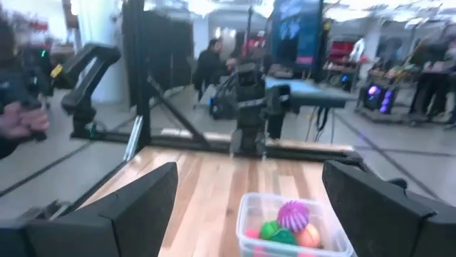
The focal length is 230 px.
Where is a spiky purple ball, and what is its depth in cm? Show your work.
Location: (293, 214)
Edge pixels: (279, 224), (308, 208)
Apparent size = √((308 - 279)² + (224 - 208)²) = 33 px
Physical size ≈ 5.6 cm
Depth = focal length × physical size / apparent size = 230 × 5.6 / 33 = 39.0 cm
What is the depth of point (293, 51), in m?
1.108
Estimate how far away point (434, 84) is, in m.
3.744
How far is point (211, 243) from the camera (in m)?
0.434
